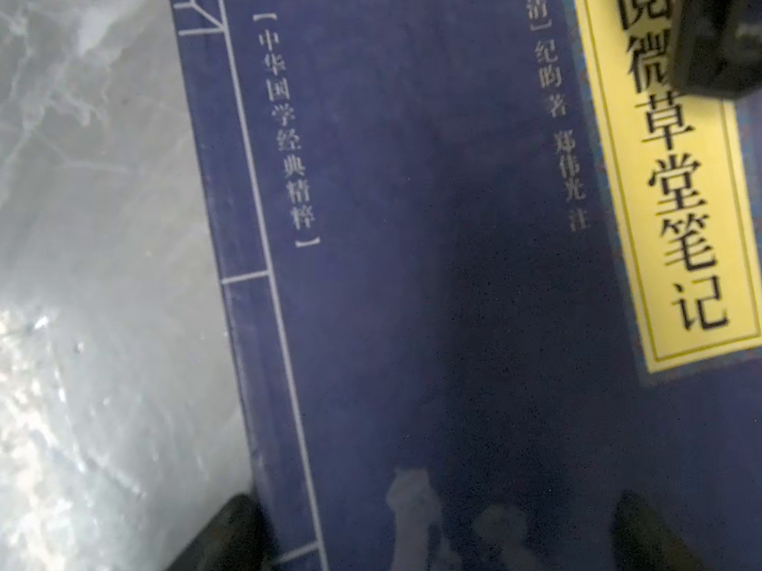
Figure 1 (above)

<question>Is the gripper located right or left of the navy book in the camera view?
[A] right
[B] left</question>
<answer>B</answer>
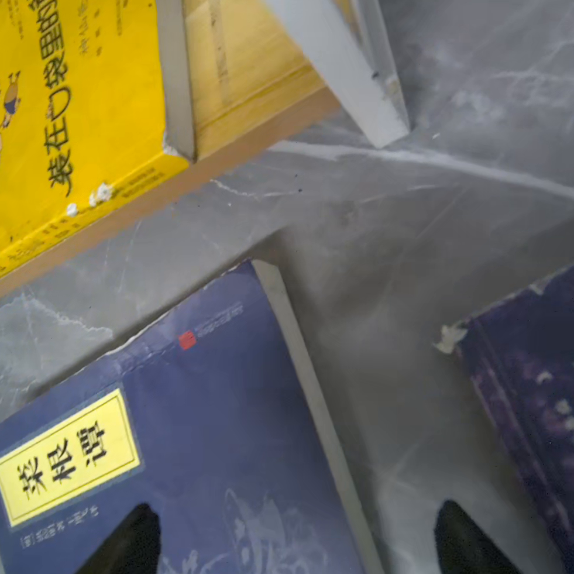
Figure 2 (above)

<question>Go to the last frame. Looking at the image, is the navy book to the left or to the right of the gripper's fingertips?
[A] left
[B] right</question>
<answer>A</answer>
